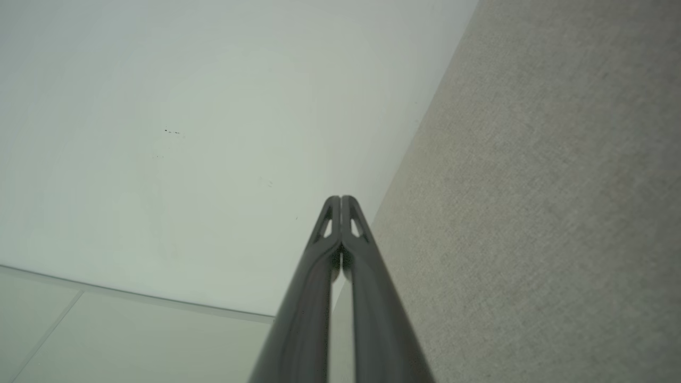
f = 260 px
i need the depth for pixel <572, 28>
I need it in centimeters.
Depth: 16.9 cm.
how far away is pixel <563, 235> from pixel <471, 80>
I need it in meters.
It's about 0.192 m.
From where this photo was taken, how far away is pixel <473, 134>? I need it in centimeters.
It's roughly 25.1 cm from the lens.
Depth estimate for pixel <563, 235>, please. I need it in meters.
0.150 m.
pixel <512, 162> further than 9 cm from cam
yes
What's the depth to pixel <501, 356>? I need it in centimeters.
Its depth is about 17.3 cm.
